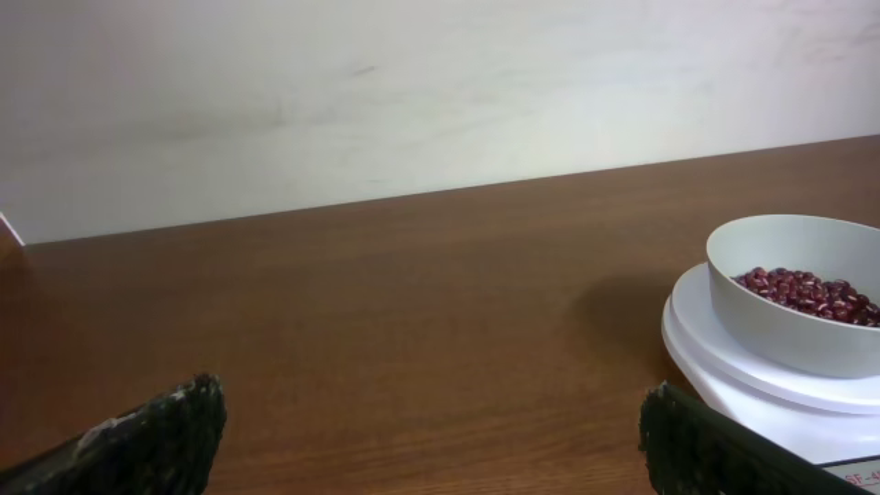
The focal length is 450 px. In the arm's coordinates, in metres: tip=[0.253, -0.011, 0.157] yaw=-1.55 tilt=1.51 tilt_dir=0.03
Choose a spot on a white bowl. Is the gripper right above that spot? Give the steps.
White bowl: at (827, 246)
Spot straight below the gripper: below the image
Offset right in the image: about 0.250 m
Offset up in the image: about 0.196 m
Image right, in the arm's axes = (cos(yaw), sin(yaw)) = (cos(-1.55), sin(-1.55)) = (0.021, -1.000)
Image up, in the arm's axes = (-sin(yaw), cos(yaw)) = (1.000, 0.021)
Move = offset right * image right + offset up * image up = 0.250 * (0.021, -1.000) + 0.196 * (1.000, 0.021) = (0.201, -0.246) m
New position = tip + move = (0.253, -0.011) + (0.201, -0.246) = (0.454, -0.257) m
Length of the move = sqrt(0.201^2 + (-0.246)^2) = 0.318 m
Lined up (within 0.02 m)? 0.318 >= 0.02, so no
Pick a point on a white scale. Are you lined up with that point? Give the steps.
White scale: at (814, 413)
Spot straight below the gripper: below the image
Offset right in the image: about 0.188 m
Offset up in the image: about 0.101 m
Image right, in the arm's axes = (cos(yaw), sin(yaw)) = (cos(-1.55), sin(-1.55)) = (0.021, -1.000)
Image up, in the arm's axes = (-sin(yaw), cos(yaw)) = (1.000, 0.021)
Move = offset right * image right + offset up * image up = 0.188 * (0.021, -1.000) + 0.101 * (1.000, 0.021) = (0.105, -0.186) m
New position = tip + move = (0.253, -0.011) + (0.105, -0.186) = (0.358, -0.197) m
Length of the move = sqrt(0.105^2 + (-0.186)^2) = 0.214 m
Lined up (within 0.02 m)? 0.214 >= 0.02, so no
